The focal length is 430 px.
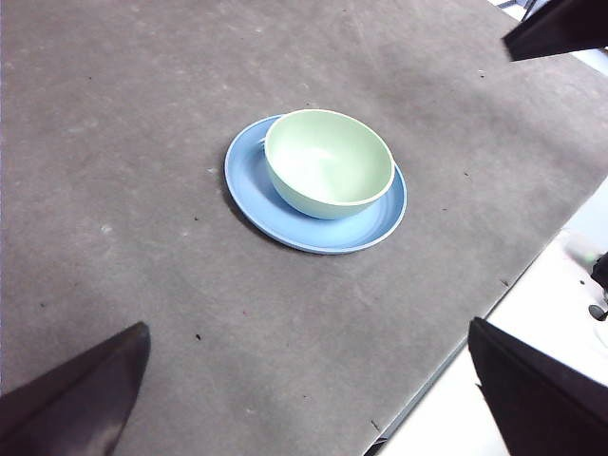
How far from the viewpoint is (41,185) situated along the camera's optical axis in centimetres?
41.0

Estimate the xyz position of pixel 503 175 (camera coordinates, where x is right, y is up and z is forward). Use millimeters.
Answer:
(255, 71, 575)

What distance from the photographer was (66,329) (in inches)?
13.26

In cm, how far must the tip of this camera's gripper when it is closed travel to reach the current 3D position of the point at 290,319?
26.5

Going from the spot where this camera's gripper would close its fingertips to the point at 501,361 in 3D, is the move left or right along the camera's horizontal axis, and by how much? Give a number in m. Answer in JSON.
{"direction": "right", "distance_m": 0.044}

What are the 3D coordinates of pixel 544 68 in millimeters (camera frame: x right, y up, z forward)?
(428, 292, 793)

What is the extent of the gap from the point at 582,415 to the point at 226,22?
695mm

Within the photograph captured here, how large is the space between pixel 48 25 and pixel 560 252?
697 millimetres

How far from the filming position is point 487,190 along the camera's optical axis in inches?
21.70

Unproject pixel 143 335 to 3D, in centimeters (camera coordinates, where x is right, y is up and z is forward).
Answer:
(-4.6, -3.0, 12.0)

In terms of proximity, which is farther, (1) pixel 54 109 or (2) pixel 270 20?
(2) pixel 270 20

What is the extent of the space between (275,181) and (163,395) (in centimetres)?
21.4

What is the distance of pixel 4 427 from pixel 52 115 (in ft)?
1.569

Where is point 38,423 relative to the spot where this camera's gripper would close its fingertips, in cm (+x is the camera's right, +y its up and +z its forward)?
(-5.1, -0.6, -4.4)

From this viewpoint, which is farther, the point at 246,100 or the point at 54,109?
the point at 246,100

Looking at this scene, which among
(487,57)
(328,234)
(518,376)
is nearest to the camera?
(518,376)

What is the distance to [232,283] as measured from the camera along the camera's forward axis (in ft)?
1.280

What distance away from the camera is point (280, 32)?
0.671m

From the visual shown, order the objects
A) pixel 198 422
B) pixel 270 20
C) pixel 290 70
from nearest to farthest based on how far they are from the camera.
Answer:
pixel 198 422 → pixel 290 70 → pixel 270 20

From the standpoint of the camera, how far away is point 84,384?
9.2 cm

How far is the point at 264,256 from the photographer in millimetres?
415

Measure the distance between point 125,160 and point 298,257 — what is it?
8.21 inches

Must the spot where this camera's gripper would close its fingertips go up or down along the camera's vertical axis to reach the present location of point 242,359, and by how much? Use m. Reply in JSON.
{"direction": "down", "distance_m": 0.077}

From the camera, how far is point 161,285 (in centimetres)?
37.4

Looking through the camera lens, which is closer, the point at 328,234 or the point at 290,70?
the point at 328,234

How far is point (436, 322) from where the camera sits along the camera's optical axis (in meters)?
0.415

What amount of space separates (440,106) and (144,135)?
1.370 ft
